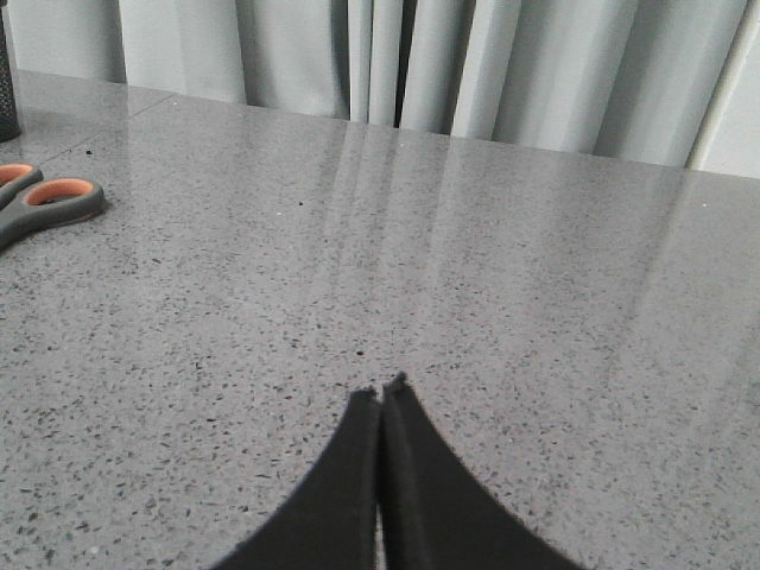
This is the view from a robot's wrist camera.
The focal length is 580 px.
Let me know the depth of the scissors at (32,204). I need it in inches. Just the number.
13.1
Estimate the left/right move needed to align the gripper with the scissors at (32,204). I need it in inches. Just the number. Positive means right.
-7.8
